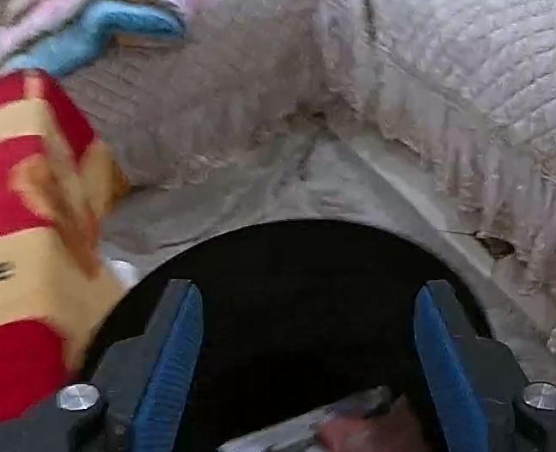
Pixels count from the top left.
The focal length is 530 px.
**Question:** Estimate how far from the lens the beige quilted sofa at 511,67 is.
a: 170.3 centimeters
b: 86.7 centimeters
c: 121.5 centimeters
d: 61.9 centimeters
**Answer:** d

**Question:** Estimate how far from the lens point 515,112 is.
a: 208.8 centimeters
b: 114.5 centimeters
c: 62.8 centimeters
**Answer:** c

**Question:** Estimate how far from the lens point 520,235 is.
a: 71.6 centimeters
b: 34.1 centimeters
**Answer:** a

